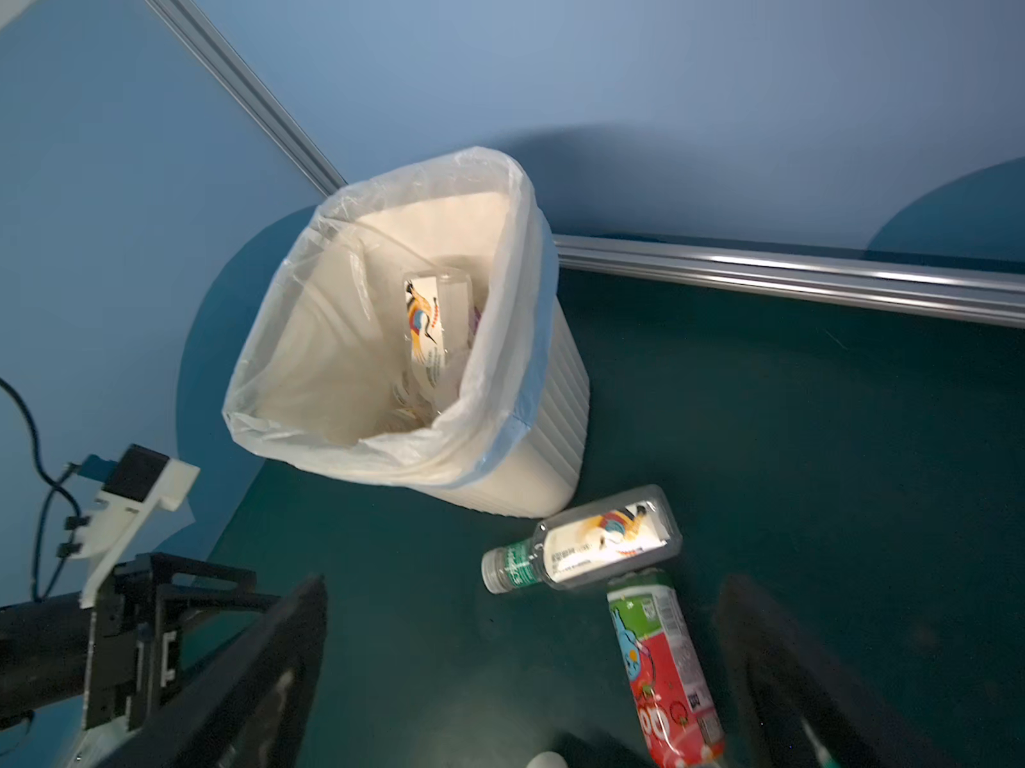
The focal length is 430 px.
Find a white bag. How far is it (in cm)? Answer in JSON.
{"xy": [450, 212], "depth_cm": 39.1}
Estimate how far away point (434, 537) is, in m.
0.55
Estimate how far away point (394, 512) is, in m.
0.59
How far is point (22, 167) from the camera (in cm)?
48.4
